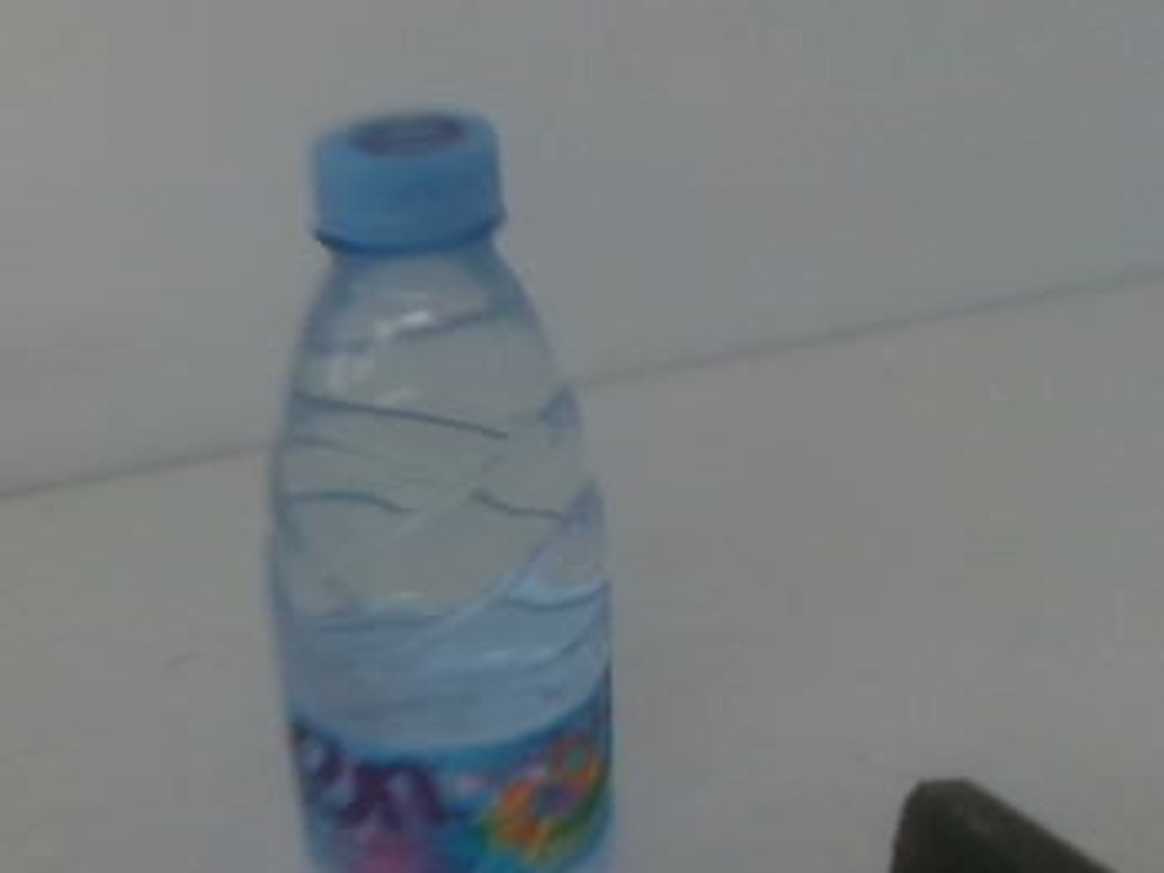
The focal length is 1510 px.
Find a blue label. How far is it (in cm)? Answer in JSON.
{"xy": [459, 824], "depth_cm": 28.4}
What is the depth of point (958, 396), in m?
0.505
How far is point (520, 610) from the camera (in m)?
0.271
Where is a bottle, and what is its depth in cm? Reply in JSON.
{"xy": [436, 523], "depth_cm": 26.0}
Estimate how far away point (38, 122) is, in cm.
44.9
